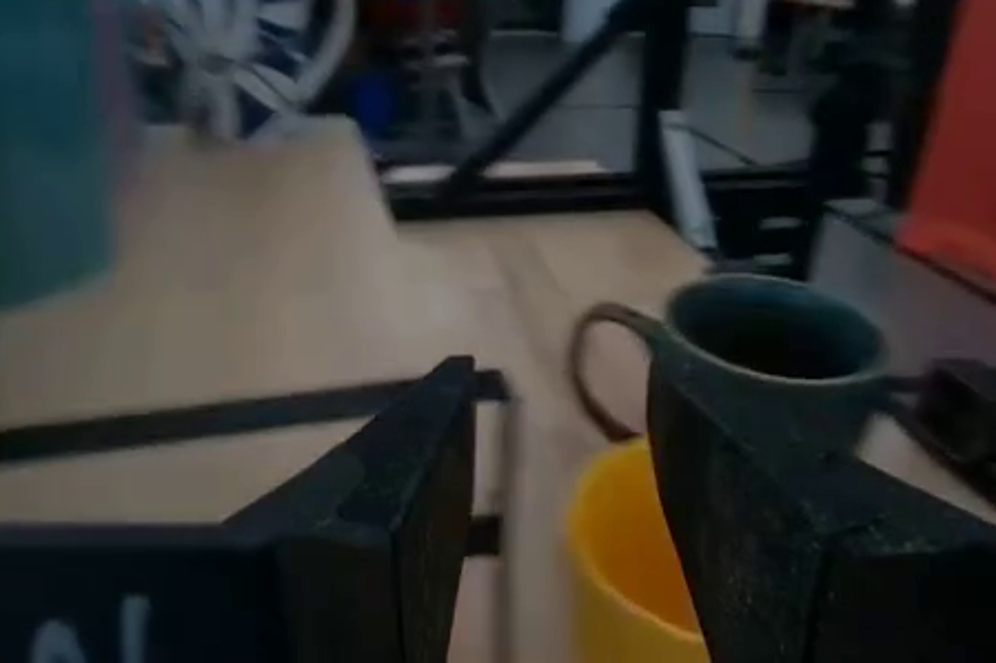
### Would the teal mug remain out ahead of the end effector after it moves 50 cm forward?
nope

